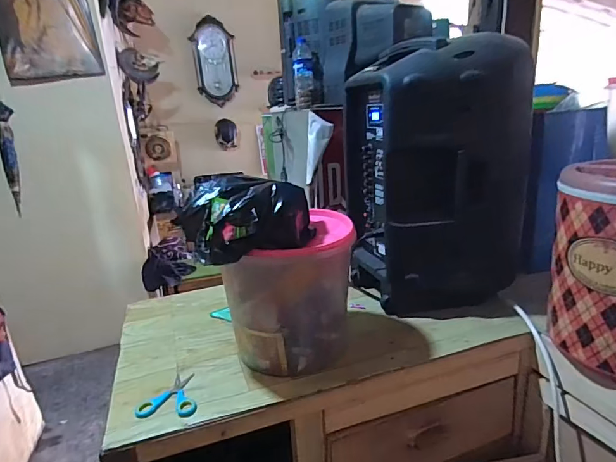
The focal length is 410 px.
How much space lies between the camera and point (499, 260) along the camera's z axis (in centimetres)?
90.1

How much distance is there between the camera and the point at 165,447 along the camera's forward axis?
24.24 inches

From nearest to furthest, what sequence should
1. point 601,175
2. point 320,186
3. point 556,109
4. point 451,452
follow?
point 601,175 < point 451,452 < point 556,109 < point 320,186

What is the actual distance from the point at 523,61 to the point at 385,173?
31.9 centimetres

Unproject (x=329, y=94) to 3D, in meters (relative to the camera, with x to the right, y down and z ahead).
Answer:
(0.077, -0.488, 1.474)

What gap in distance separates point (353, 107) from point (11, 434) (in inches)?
84.53

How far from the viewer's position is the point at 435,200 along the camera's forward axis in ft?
2.794

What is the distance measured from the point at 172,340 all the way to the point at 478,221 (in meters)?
0.691

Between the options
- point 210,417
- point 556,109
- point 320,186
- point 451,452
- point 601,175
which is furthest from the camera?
point 320,186

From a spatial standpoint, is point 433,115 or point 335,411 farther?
point 433,115

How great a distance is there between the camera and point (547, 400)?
79.9 cm

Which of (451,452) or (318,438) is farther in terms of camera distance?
(451,452)

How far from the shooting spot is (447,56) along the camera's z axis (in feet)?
2.503

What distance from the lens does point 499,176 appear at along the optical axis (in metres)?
0.850

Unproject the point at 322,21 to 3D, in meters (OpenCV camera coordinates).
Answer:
(0.051, -0.734, 1.444)

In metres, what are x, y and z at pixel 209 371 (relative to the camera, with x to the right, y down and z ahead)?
(-0.181, 0.256, 0.753)

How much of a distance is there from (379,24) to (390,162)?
686 millimetres

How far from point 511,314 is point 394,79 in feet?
1.806

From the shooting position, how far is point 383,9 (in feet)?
4.177

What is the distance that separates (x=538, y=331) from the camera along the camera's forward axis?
0.812 metres

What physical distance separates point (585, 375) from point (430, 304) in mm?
296

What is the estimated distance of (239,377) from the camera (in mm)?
724

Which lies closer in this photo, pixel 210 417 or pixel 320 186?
pixel 210 417
